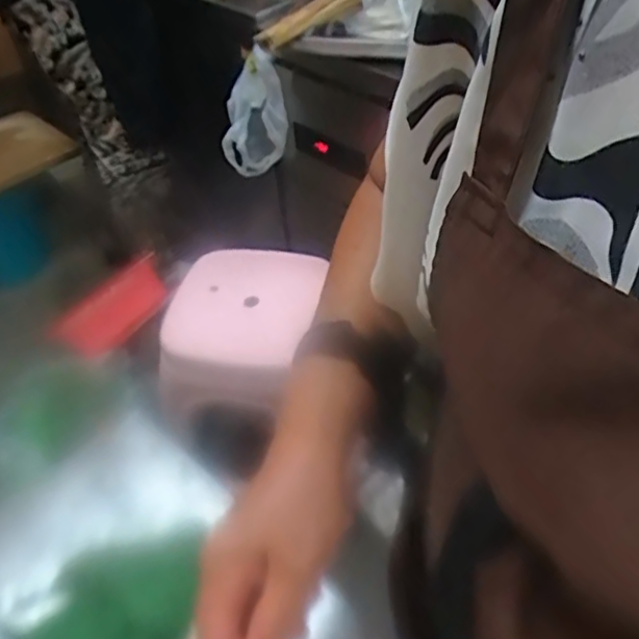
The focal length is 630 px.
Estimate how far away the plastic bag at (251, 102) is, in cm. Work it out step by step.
Edge pixels: (259, 45), (242, 176)
True span ≈ 30.2 cm
Apparent span = √((259 − 242)² + (176 − 45)²) = 132 px
Depth = focal length × true span ÷ apparent span = 630 × 30.2 ÷ 132 = 144.1 cm
